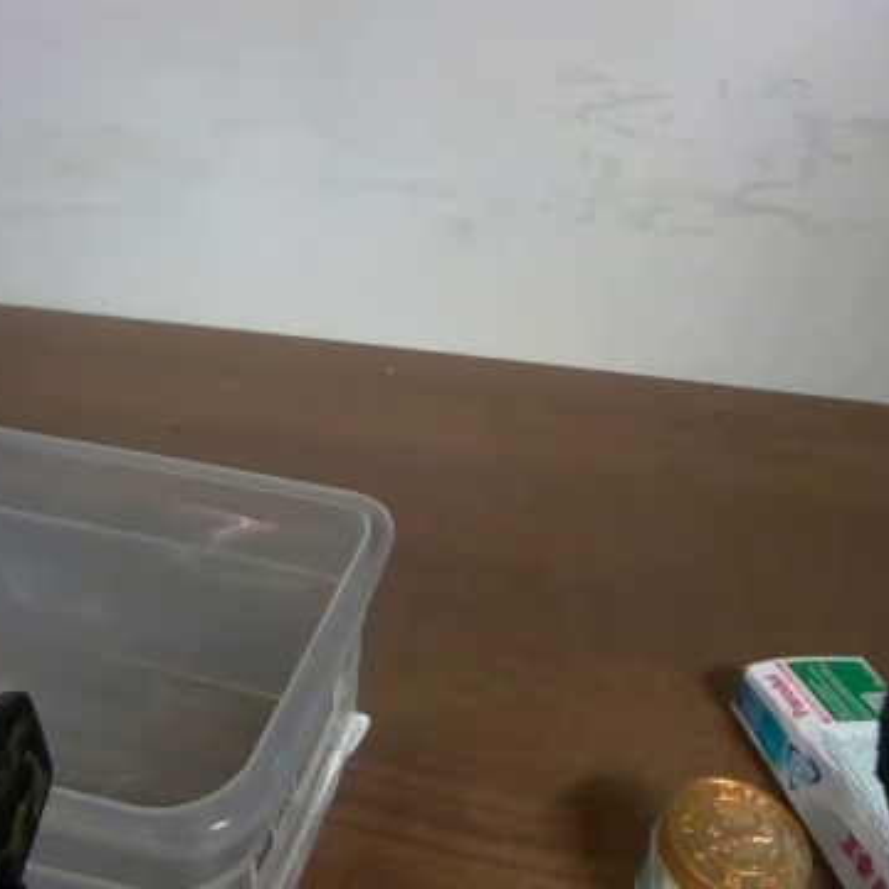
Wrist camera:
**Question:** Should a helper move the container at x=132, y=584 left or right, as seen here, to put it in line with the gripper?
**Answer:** Right

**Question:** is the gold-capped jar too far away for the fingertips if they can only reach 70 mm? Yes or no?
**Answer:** Yes

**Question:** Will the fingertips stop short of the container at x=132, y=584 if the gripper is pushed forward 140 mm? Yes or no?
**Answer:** Yes

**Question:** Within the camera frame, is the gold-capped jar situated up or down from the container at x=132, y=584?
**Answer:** Down

